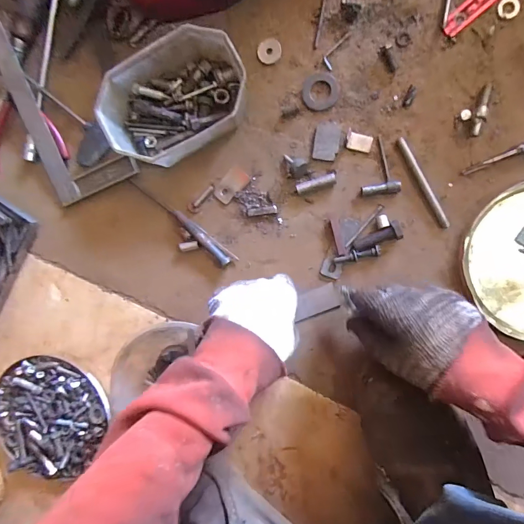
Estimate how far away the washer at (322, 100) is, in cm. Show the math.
Edge pixels: (320, 72), (320, 111)
Physical size: about 5.1 cm
Size in pixels = 111 - 72 = 39 px
Focal length: about 350 px
Distance from the camera = focal length * physical size / size in pixels = 350 * 5.1 / 39 = 45.8 cm
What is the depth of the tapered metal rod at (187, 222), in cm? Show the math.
Edge pixels: (131, 180), (230, 264)
Physical size: about 17.2 cm
Size in pixels = sqrt((230 - 131)^2 + (264 - 180)^2) = 130 px
Distance from the camera = focal length * physical size / size in pixels = 350 * 17.2 / 130 = 46.3 cm
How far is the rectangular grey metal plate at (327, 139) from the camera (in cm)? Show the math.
Edge pixels: (327, 122), (327, 161)
Physical size: about 5.1 cm
Size in pixels = 161 - 122 = 39 px
Distance from the camera = focal length * physical size / size in pixels = 350 * 5.1 / 39 = 45.8 cm
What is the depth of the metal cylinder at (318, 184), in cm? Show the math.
Edge pixels: (295, 190), (336, 177)
Physical size: about 5.5 cm
Size in pixels = sqrt((336 - 295)^2 + (190 - 177)^2) = 43 px
Distance from the camera = focal length * physical size / size in pixels = 350 * 5.5 / 43 = 44.8 cm
